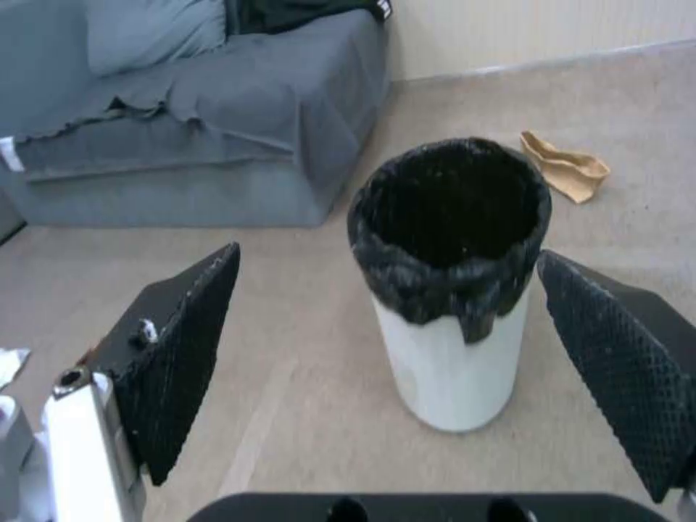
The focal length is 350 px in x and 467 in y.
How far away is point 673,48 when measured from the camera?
110.9 cm

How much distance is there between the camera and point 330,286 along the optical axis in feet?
2.660

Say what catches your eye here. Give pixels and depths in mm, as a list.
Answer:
- bin (449,291): 353 mm

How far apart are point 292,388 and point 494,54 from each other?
118.0 centimetres

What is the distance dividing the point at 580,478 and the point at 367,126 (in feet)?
2.843

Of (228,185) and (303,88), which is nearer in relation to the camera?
(303,88)

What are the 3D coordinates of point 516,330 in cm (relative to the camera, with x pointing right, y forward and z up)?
(21.1, 44.8, -5.8)

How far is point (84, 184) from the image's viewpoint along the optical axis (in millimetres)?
1208

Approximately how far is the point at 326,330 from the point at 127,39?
1.223 meters

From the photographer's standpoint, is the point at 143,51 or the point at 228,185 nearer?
the point at 228,185

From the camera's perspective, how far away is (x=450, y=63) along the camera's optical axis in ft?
4.480

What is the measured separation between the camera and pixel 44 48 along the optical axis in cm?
135.8

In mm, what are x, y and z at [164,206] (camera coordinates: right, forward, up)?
(-580, 1124, 148)

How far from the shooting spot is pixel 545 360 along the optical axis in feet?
1.879

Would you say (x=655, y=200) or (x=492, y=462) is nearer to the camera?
(x=492, y=462)

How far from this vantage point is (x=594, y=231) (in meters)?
0.719

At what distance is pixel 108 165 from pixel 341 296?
81.1cm

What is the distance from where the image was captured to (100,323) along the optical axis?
3.088 feet
